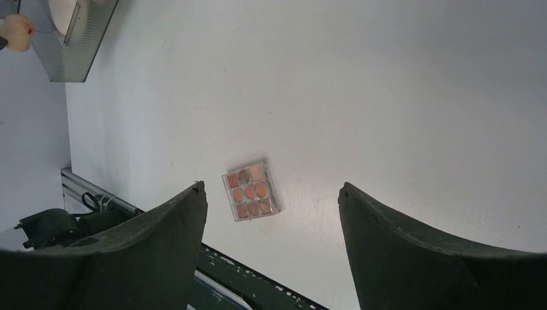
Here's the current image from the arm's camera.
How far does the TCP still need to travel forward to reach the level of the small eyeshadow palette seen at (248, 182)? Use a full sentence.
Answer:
The small eyeshadow palette seen at (248, 182) lies ahead of the gripper tips, along the gripper axis, by 11.3 centimeters.
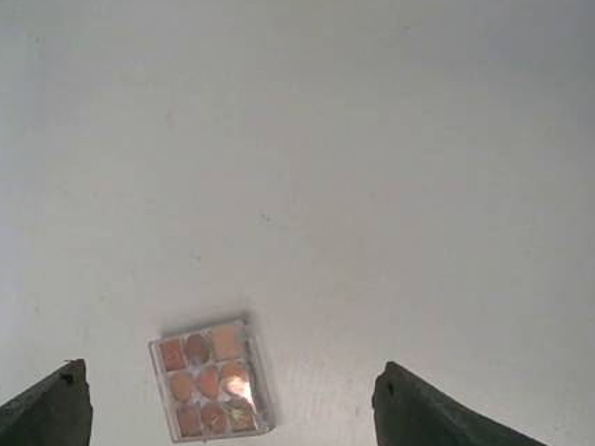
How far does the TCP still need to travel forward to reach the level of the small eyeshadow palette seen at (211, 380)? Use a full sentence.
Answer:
The small eyeshadow palette seen at (211, 380) lies ahead of the gripper tips, along the gripper axis, by 10.5 centimeters.
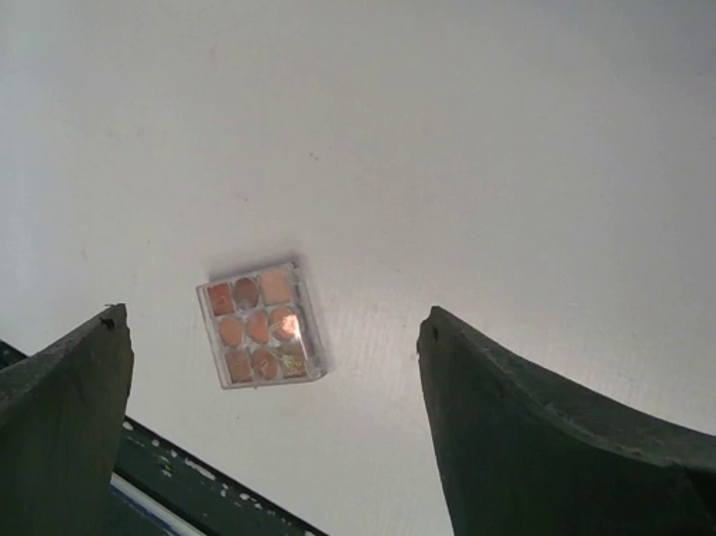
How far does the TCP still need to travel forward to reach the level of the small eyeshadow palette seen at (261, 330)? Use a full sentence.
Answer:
The small eyeshadow palette seen at (261, 330) lies ahead of the gripper tips, along the gripper axis, by 10.1 centimeters.
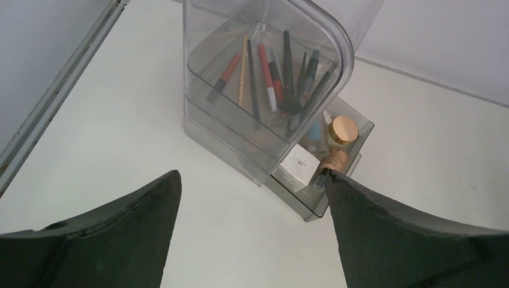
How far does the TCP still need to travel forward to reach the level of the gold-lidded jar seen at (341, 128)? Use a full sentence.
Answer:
The gold-lidded jar seen at (341, 128) lies ahead of the gripper tips, along the gripper axis, by 25.2 centimeters.
